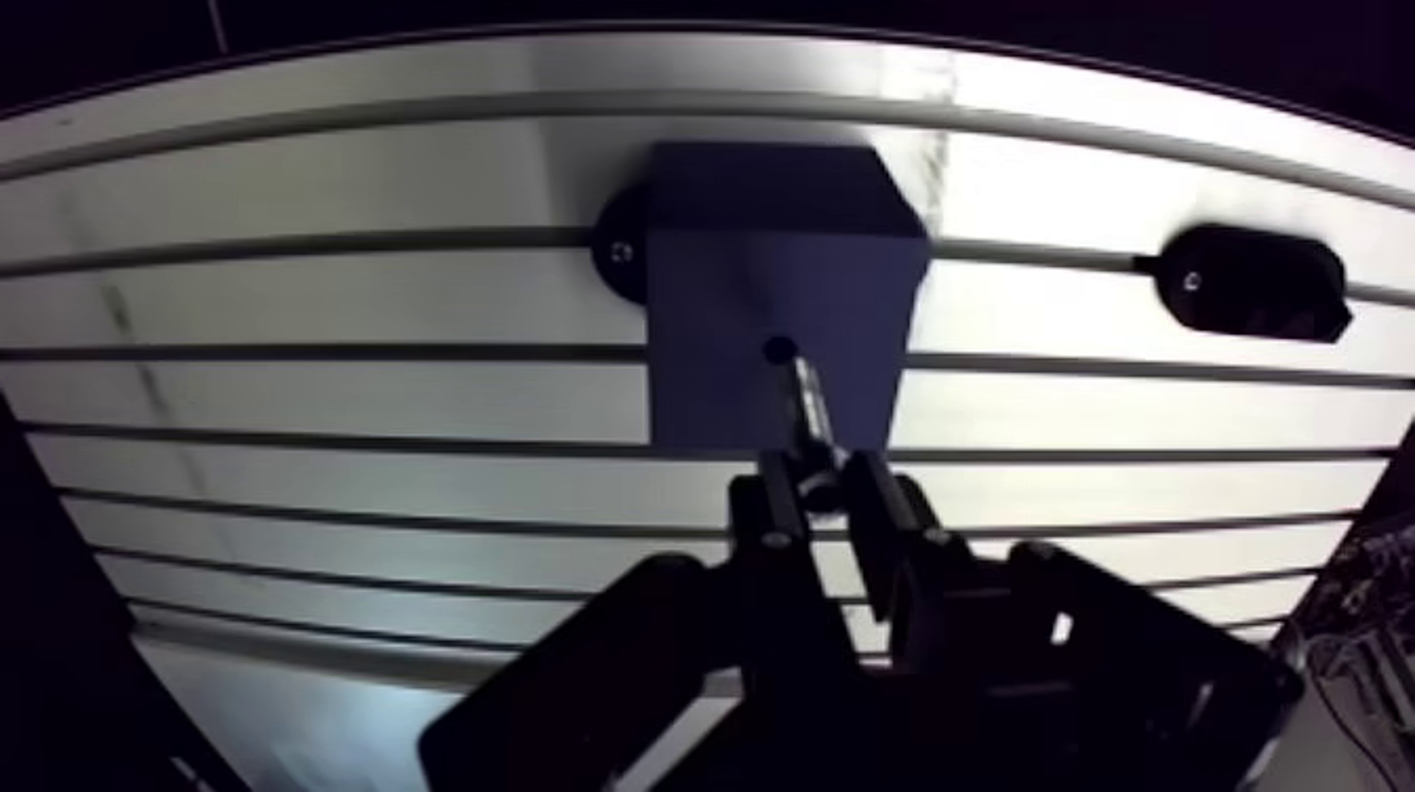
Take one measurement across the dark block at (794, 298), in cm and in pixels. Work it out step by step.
True span ≈ 7.6 cm
Edge pixels: (639, 294), (914, 302)
Span in pixels = sqrt((914 - 639)^2 + (302 - 294)^2) = 275 px
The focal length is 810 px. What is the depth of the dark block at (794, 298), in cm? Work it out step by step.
Depth = focal length * true span / span in pixels = 810 * 7.6 / 275 = 22.4 cm
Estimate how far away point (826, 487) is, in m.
0.173
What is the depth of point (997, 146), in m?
0.255
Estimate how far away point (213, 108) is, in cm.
24.9
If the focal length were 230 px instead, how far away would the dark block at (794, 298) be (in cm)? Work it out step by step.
Depth = focal length * true span / span in pixels = 230 * 7.6 / 275 = 6.4 cm
